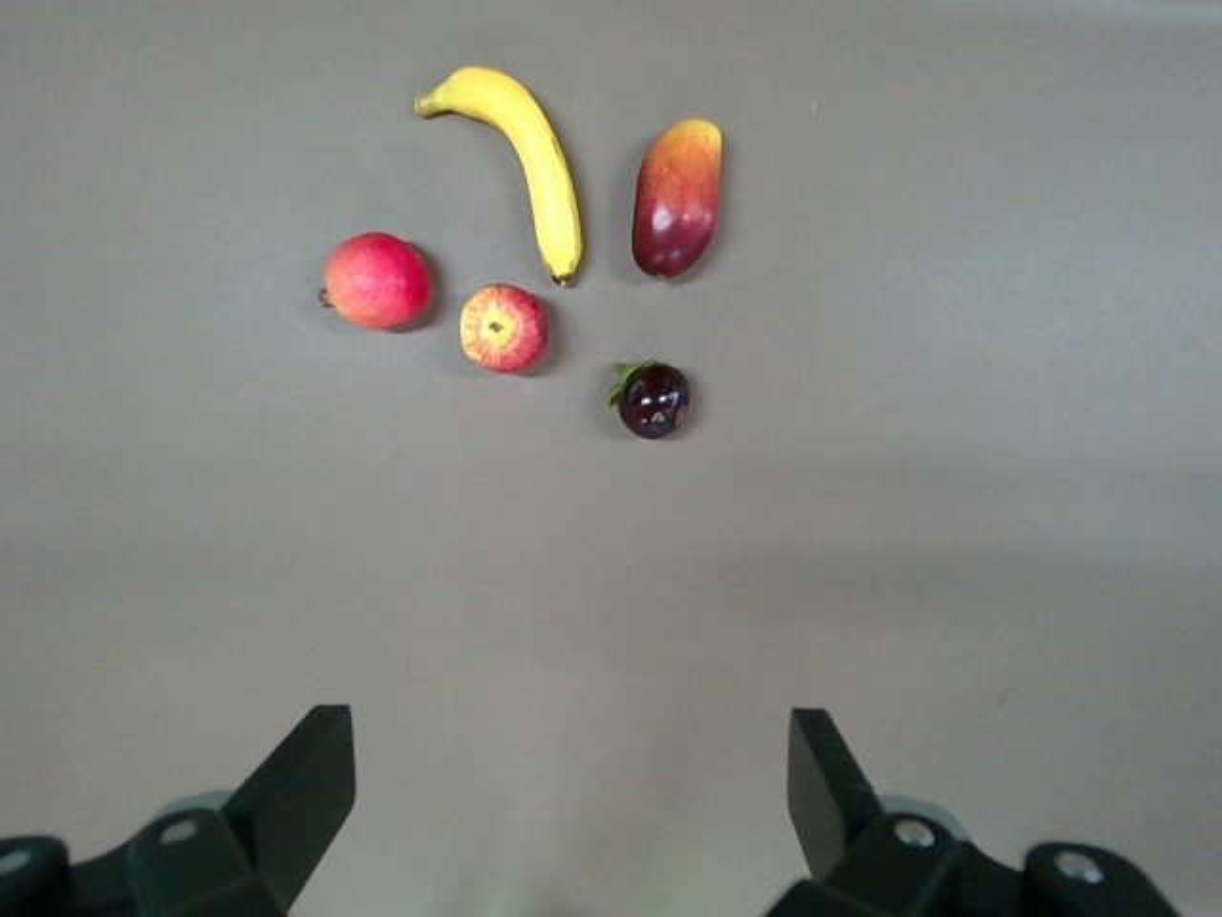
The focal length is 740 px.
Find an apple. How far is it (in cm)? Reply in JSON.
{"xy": [506, 325], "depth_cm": 57.1}
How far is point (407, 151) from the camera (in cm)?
61.6
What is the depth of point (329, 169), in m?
0.622
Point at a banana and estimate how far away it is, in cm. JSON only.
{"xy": [529, 161], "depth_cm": 57.6}
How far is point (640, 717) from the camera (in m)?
0.670
